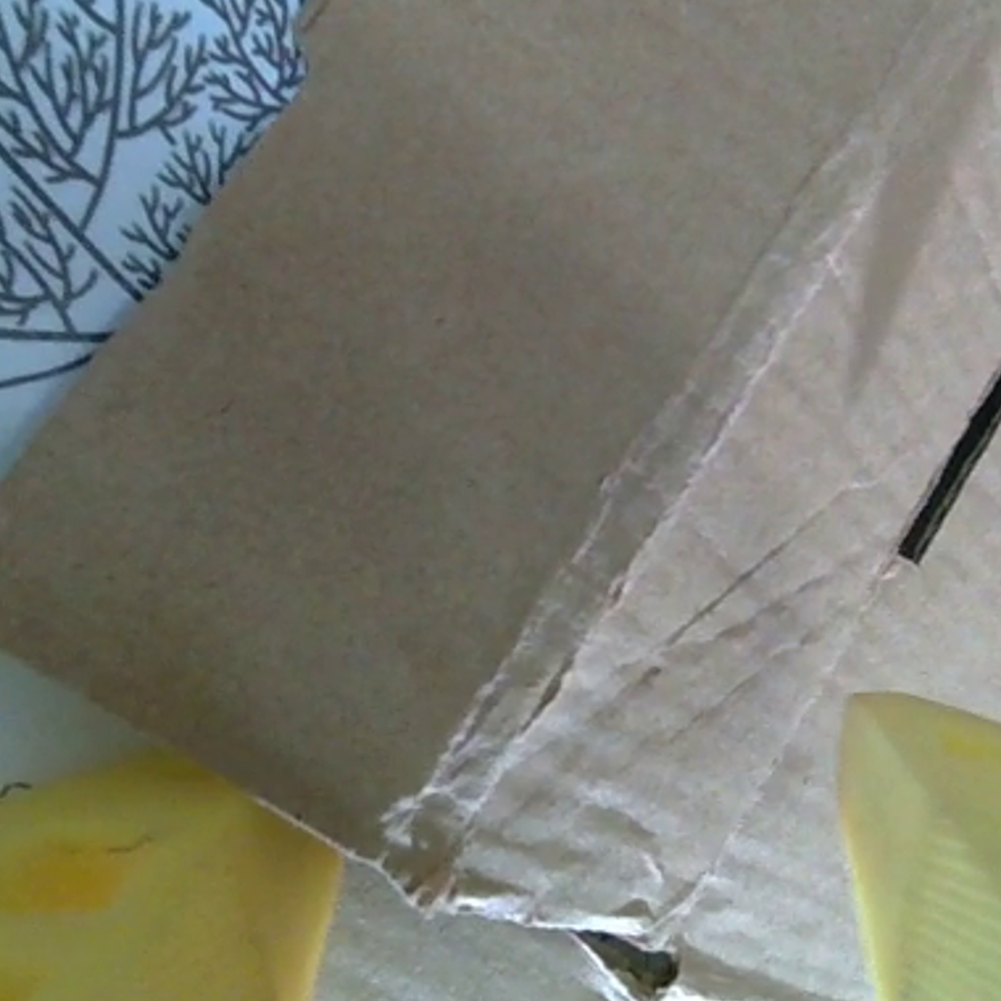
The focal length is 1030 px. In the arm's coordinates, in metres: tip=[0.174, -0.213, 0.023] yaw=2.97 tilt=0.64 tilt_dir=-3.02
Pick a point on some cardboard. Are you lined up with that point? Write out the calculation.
Cardboard: at (480, 507)
Going straight down, the gripper lands at: (587, 751)
Gap right in the image ≈ -0.007 m
Gap up in the image ≈ 0.025 m
Image right, in the arm's axes = (cos(yaw), sin(yaw)) = (cos(2.97), sin(2.97)) = (-0.985, 0.171)
Image up, in the arm's axes = (-sin(yaw), cos(yaw)) = (-0.171, -0.985)
Move = gap right × image right + gap up × image up = -0.007 × (-0.985, 0.171) + 0.025 × (-0.171, -0.985) = (0.003, -0.026) m
Goal = tip + move = (0.174, -0.213) + (0.003, -0.026) = (0.177, -0.239) m
Distance to move = √(0.003² + (-0.026)²) = 0.026 m
Lined up (within 0.02 m)? 0.026 ≥ 0.02, so no
